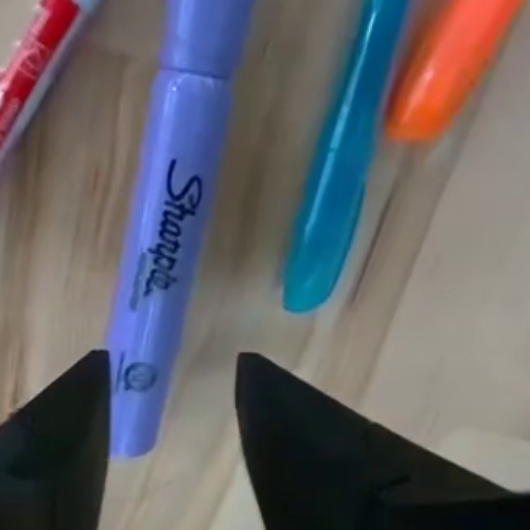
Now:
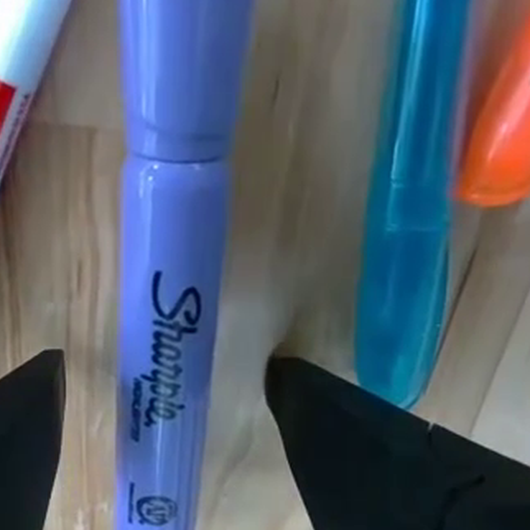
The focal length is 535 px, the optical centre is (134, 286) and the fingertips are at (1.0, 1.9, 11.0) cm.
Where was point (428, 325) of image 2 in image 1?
[345, 237]
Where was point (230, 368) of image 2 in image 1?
[206, 272]
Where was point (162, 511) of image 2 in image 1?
[144, 377]
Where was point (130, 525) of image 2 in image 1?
[118, 392]
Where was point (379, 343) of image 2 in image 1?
[307, 247]
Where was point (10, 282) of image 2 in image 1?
[36, 182]
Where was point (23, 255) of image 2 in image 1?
[51, 160]
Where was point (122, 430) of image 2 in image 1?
[122, 300]
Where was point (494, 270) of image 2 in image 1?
[405, 204]
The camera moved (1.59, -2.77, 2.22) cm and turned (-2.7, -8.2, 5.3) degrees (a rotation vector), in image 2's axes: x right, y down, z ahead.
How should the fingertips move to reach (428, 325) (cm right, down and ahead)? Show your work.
Same point in image 1: (345, 237)
Lens distortion: small
With the camera's turn undone = (345, 237) rotated by (2.7, 8.2, -5.3) degrees = (434, 182)
Disparity in y = 182 - 325 = -143 px
Pixels from centre = 182 - 286 = -104 px
Depth = (focal length × move down - pixels from centre × move ahead) / disparity = (535 × (-2.77) - (-104) × 2.22) / (-143) = (-1481.95 - (-230.88)) / (-143) = -1251.07 / (-143) = 8.7 cm
Right of the camera = (x - centre x) × depth / focal length = (428 - 134) × 8.7 / 535 = 4.8 cm
Down from the camera = (y - centre y) × depth / focal length = (325 - 286) × 8.7 / 535 = 0.6 cm
From the fingertips = (right, down, depth) - fingertips = (4.8, 0.6, 8.7) - (1.0, 1.9, 11.0) = (3.8, -1.3, -2.3) cm
If I closed now, would that point be between the fingertips? no
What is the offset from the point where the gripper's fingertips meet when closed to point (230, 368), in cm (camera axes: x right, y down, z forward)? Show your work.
Same point in image 1: (206, 272)
Lens distortion: small
With the camera's turn undone = (206, 272) rotated by (2.7, 8.2, -5.3) degrees = (283, 235)
Disparity in y = 235 - 368 = -133 px
Pixels from centre = 235 - 286 = -51 px
Depth = (focal length × move down - pixels from centre × move ahead) / disparity = (535 × (-2.77) - (-51) × 2.22) / (-133) = (-1481.95 - (-113.22)) / (-133) = -1368.73 / (-133) = 10.3 cm
Right of the camera = (x - centre x) × depth / focal length = (230 - 134) × 10.3 / 535 = 1.8 cm
Down from the camera = (y - centre y) × depth / focal length = (368 - 286) × 10.3 / 535 = 1.6 cm
From the fingertips = (right, down, depth) - fingertips = (1.8, 1.6, 10.3) - (1.0, 1.9, 11.0) = (0.8, -0.3, -0.7) cm
If I closed now, would that point be between the fingertips? yes
